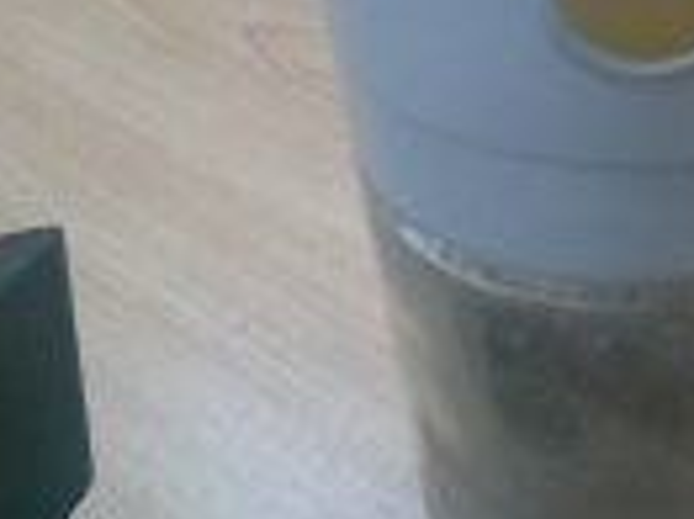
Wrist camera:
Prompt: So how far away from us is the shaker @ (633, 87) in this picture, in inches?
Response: 3.4

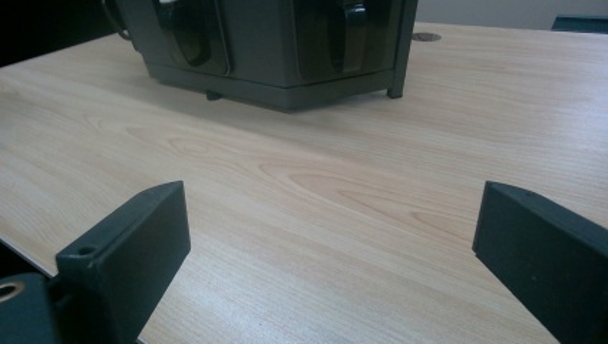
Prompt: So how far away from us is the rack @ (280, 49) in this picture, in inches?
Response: 10.1

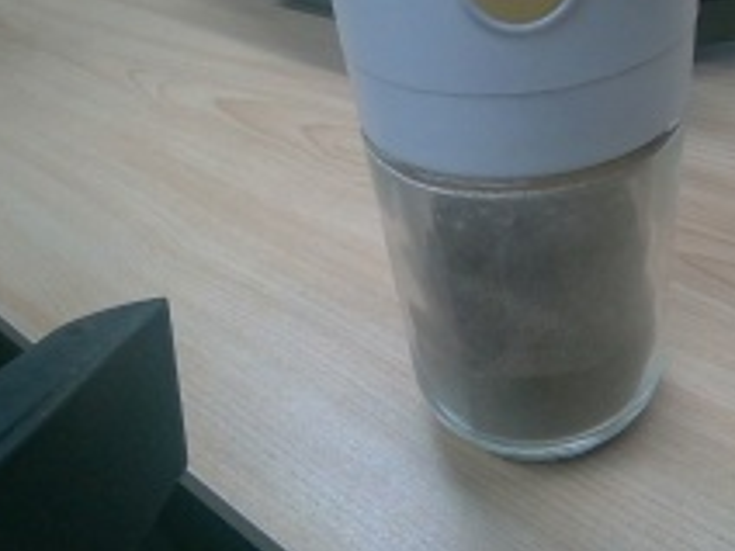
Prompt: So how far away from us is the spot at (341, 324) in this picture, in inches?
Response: 8.4

